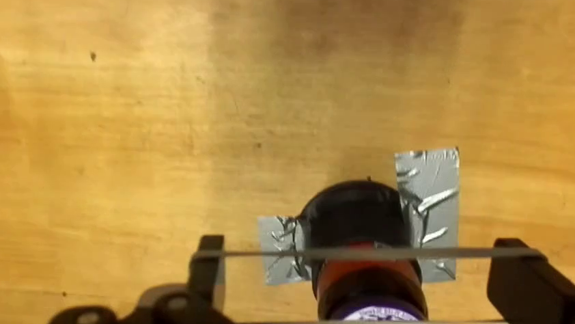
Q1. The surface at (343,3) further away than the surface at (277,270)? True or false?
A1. False.

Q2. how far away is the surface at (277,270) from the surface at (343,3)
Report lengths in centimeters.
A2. 23.1 cm.

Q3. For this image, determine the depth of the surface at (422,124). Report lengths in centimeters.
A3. 39.3 cm.

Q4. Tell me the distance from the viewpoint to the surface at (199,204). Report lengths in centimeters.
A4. 42.4 cm.

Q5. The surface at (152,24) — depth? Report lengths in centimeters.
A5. 37.0 cm.

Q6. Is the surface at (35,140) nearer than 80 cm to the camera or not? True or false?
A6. True.

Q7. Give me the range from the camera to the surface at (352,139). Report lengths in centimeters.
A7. 39.9 cm.

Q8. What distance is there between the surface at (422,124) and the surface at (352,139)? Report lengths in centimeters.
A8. 5.4 cm.

